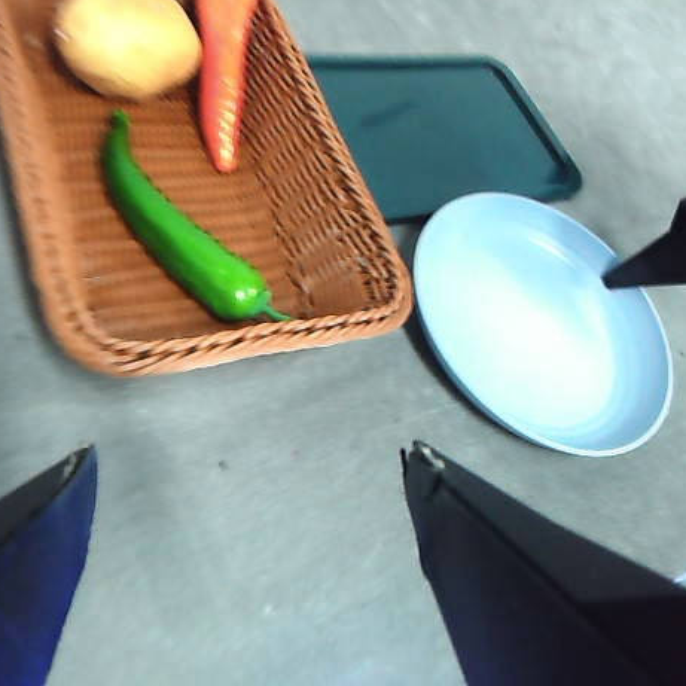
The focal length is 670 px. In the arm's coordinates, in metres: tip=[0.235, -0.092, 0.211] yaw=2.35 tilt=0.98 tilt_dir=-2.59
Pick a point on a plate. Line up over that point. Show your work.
Plate: at (540, 322)
Where the gripper would land: (110, 638)
Gap right in the image ≈ 0.277 m
Gap up in the image ≈ 0.218 m
Image right, in the arm's axes = (cos(yaw), sin(yaw)) = (cos(2.35), sin(2.35)) = (-0.703, 0.711)
Image up, in the arm's axes = (-sin(yaw), cos(yaw)) = (-0.711, -0.703)
Move = gap right × image right + gap up × image up = 0.277 × (-0.703, 0.711) + 0.218 × (-0.711, -0.703) = (-0.350, 0.044) m
Goal = tip + move = (0.235, -0.092) + (-0.350, 0.044) = (-0.115, -0.048) m
Length of the move = √((-0.350)² + 0.044²) = 0.353 m
Lined up to begin with (within 0.02 m)? 0.353 ≥ 0.02, so no
